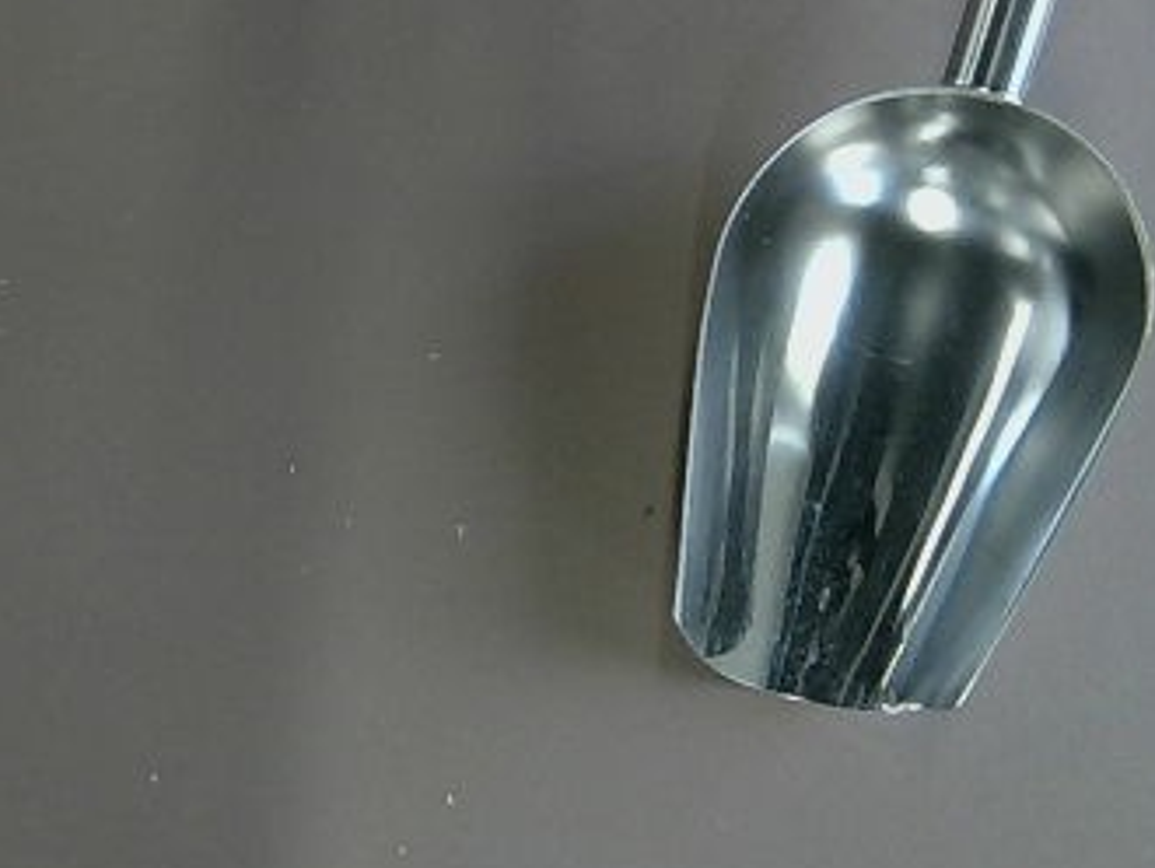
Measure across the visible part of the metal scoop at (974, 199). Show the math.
Physical size ≈ 8.0 cm
Edge pixels: (810, 130), (1149, 272)
Size in pixels = sqrt((1149 - 810)^2 + (272 - 130)^2) = 368 px
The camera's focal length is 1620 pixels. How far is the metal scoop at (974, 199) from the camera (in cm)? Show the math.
Distance = focal length * physical size / size in pixels = 1620 * 8.0 / 368 = 35.2 cm
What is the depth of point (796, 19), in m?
0.398
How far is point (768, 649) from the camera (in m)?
0.378
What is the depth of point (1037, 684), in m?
0.390
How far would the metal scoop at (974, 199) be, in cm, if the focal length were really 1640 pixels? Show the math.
Distance = focal length * physical size / size in pixels = 1640 * 8.0 / 368 = 35.7 cm
